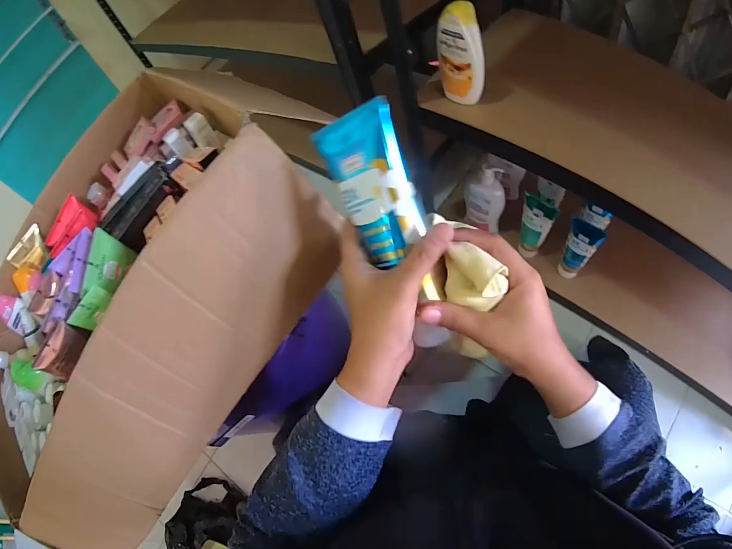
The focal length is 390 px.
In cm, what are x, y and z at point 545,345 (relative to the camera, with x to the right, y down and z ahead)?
(13.5, 5.3, 26.6)

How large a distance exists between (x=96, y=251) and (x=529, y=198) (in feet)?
2.255

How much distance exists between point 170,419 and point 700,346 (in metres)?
1.001

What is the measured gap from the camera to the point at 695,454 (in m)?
0.576

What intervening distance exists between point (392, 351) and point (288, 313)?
0.422 feet

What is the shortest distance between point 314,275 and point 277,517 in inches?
8.90

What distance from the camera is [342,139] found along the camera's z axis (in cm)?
28.2

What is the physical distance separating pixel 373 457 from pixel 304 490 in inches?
2.62

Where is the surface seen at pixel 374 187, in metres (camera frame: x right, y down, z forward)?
(0.006, -0.063, 0.276)

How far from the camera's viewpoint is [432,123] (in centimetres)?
67.7

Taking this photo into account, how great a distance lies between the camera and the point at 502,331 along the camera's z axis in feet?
0.891

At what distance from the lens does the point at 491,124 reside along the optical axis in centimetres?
52.7

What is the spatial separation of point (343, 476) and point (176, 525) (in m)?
0.837

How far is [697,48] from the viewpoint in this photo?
21.23 inches

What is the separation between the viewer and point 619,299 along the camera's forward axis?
0.731m

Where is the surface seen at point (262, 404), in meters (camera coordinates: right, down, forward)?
(-0.141, 0.167, 0.477)

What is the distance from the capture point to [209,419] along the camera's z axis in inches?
13.37

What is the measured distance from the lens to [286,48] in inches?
35.80
